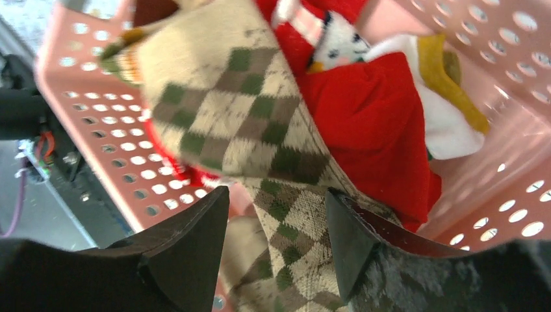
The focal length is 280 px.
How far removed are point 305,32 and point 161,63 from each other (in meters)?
0.074

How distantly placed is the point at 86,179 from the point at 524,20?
0.404m

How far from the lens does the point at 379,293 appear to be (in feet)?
0.227

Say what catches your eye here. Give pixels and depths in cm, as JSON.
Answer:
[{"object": "basket", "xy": [97, 130], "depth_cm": 21.3}, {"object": "brown-beige argyle sock", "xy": [247, 123], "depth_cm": 13.3}]

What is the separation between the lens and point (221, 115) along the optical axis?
13.5 cm

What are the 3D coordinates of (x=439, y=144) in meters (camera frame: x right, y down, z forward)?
(0.076, -0.007, 0.132)

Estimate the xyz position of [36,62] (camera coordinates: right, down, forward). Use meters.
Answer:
(-0.315, -0.125, 0.361)

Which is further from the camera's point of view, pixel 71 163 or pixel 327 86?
pixel 71 163

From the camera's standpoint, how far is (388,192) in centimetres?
12.9

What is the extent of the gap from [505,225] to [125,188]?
0.216 meters

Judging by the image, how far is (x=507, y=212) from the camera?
0.127m

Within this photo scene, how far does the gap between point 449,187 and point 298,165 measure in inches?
3.84

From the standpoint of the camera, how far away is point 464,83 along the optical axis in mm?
155

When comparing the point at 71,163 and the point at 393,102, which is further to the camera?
the point at 71,163

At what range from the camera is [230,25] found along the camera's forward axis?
0.434ft

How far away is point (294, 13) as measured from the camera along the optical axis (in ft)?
0.447

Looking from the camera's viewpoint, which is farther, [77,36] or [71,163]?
[71,163]

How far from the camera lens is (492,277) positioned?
3.7cm
